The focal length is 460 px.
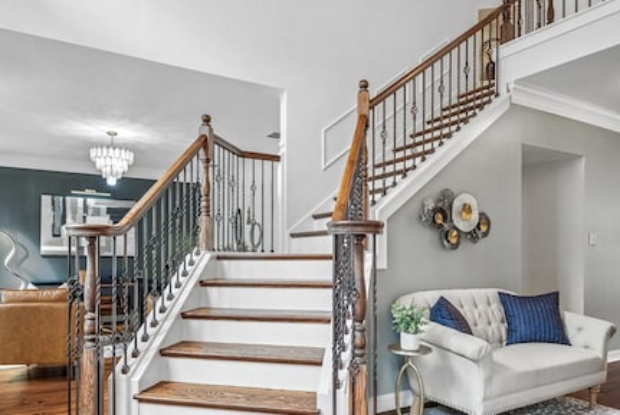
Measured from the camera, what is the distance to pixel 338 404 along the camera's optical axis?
221cm

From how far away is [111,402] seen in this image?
95.2 inches

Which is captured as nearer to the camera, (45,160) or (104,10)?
(104,10)

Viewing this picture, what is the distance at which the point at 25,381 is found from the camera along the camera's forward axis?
404 cm

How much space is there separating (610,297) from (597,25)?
120 inches

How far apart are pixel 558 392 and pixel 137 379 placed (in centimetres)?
280

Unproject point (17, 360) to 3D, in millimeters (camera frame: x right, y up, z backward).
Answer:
(-2647, -1391, -3982)

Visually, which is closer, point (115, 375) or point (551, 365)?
point (115, 375)

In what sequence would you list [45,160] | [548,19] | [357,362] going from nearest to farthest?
[357,362]
[548,19]
[45,160]

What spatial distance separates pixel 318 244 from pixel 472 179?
152 centimetres

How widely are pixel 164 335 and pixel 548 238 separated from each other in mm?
4620

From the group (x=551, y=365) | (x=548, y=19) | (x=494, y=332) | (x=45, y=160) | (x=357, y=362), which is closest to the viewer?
(x=357, y=362)

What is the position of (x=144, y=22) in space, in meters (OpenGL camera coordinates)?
(-1.39, 1.54, -3.90)

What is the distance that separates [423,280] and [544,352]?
3.29 feet

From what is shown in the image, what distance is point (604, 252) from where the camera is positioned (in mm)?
5203

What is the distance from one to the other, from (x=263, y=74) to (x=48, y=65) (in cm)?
188

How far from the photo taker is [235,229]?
4976 mm

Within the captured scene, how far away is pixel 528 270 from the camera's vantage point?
5.70 metres

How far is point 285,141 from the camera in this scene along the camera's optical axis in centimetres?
456

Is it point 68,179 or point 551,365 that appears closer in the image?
point 551,365

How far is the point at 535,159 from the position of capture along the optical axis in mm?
5333

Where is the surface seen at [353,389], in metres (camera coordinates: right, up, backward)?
(0.20, -0.86, -2.11)

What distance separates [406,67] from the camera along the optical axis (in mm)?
5532
